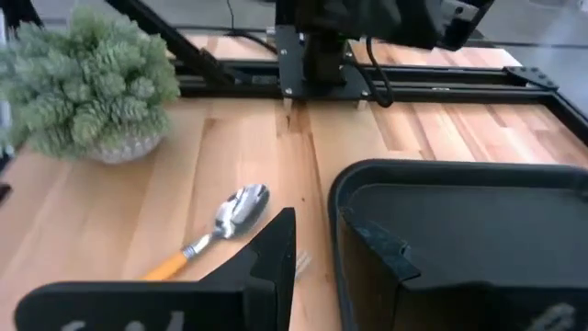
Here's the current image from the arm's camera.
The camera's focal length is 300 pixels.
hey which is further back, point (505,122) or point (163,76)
Point (505,122).
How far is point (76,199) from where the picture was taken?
29.2 cm.
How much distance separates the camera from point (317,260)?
27.1 cm.
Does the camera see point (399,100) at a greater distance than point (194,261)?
Yes.
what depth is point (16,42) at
23.2 cm.
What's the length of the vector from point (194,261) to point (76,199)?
14.1 cm.
